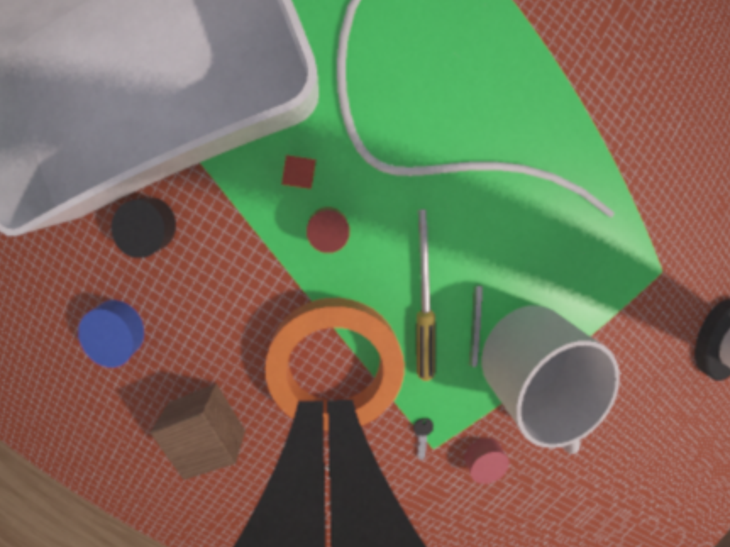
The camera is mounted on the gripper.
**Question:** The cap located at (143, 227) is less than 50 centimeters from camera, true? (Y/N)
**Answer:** Y

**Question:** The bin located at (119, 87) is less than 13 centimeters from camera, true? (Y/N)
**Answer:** N

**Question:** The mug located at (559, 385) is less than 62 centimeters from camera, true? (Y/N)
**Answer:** Y

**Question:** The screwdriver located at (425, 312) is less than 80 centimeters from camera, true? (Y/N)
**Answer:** Y

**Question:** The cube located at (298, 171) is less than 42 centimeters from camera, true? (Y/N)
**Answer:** Y

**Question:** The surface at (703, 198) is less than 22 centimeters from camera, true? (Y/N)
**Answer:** N

